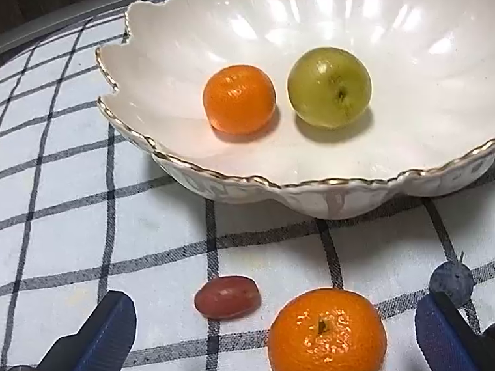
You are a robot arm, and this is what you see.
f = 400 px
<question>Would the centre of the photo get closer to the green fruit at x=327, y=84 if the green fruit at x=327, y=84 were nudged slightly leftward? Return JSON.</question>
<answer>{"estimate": "yes"}</answer>
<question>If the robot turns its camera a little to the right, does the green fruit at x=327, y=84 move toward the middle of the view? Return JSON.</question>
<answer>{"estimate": "yes"}</answer>
